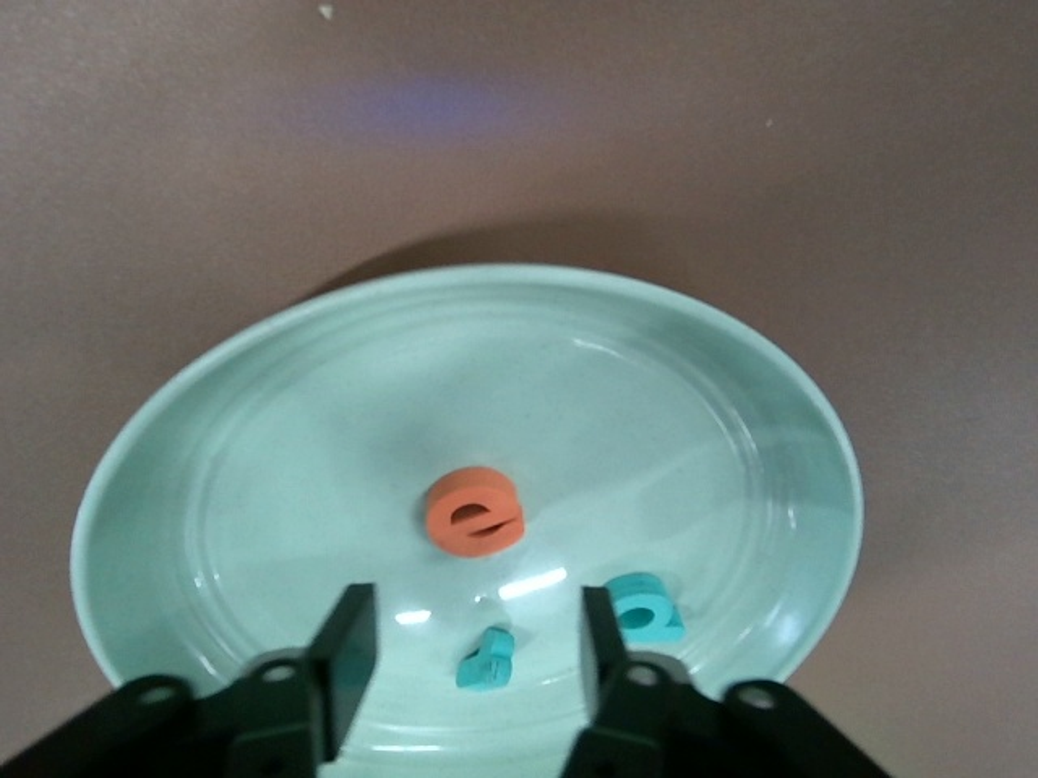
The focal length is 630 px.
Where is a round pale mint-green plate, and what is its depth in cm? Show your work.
Location: (779, 423)
Edge pixels: (77, 521), (863, 521)
Size in the image = 863 - 77 = 786 px
Actual size ≈ 18.6 cm
Depth = focal length × actual size / size in the image = 630 × 18.6 / 786 = 14.9 cm
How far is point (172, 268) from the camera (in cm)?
13.2
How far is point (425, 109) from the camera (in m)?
0.120
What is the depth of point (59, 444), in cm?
15.3
